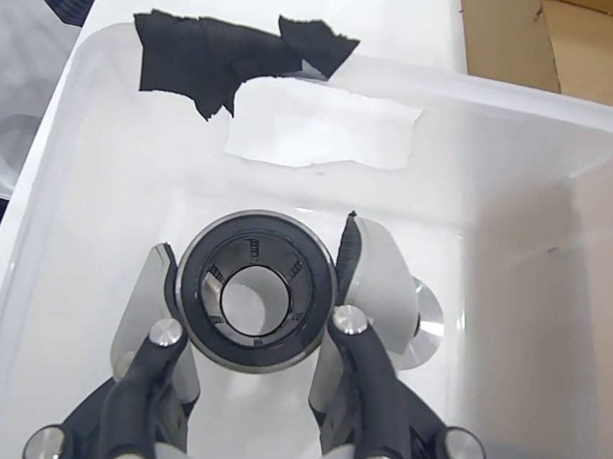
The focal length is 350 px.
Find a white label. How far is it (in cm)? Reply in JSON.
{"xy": [318, 127], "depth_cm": 13.1}
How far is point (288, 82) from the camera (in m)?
0.11
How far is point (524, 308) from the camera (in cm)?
14.7
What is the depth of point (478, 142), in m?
0.12
